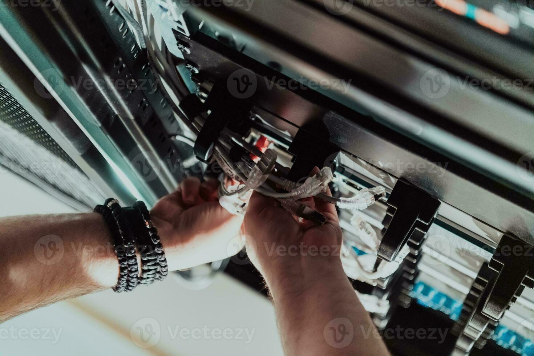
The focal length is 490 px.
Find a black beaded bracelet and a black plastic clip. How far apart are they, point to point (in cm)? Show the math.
Black beaded bracelet: at (126, 243), depth ≈ 42.6 cm
Black plastic clip: at (405, 218), depth ≈ 34.9 cm
Offset across the image ≈ 22.2 cm
Depth offset = 42.6 - 34.9 = 7.7 cm
Straight-line distance = √(offset across the image² + depth offset²) = √(22.2² + 7.7²) = 23.5 cm
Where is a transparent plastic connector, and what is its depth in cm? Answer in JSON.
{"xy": [362, 198], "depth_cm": 34.4}
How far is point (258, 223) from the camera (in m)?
0.40
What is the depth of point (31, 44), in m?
0.32
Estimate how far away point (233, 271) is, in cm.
55.0
